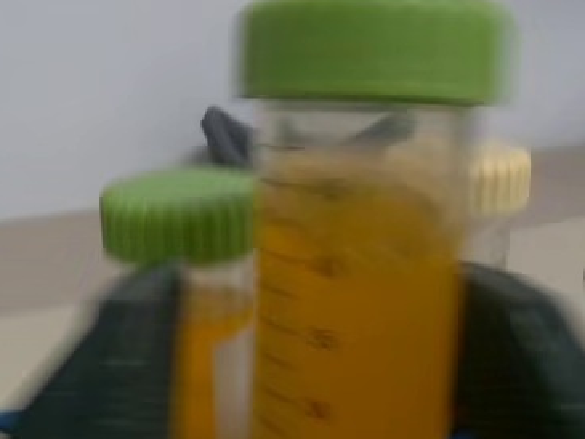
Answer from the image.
Quick one: how much further out is point (x=129, y=189) than point (x=290, y=85)? Use cm. A rough figure will do.
=> 7 cm
What is the direct line distance between point (x=254, y=85) and point (x=446, y=308)? Use cm. A rough figure will do.
=> 4 cm
How far from the camera would you say point (x=443, y=15) is? Use cm. A rough figure will do.
=> 7 cm
depth of point (x=306, y=398)
Use cm. A rough figure will do.
=> 9 cm
5 cm: is point (x=446, y=308) farther than that from the camera? Yes or no?
=> Yes
I want to know how far point (x=252, y=44) is from the camera. Use cm. A rough figure will do.
=> 9 cm
